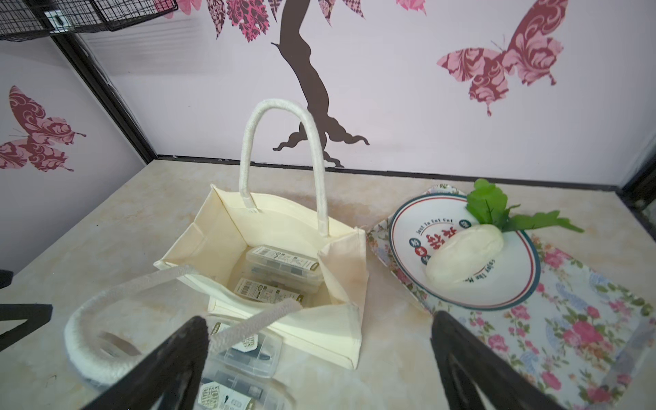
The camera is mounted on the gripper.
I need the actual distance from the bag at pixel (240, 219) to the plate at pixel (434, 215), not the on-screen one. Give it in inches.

~13.1 inches

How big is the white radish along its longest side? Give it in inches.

~4.9 inches

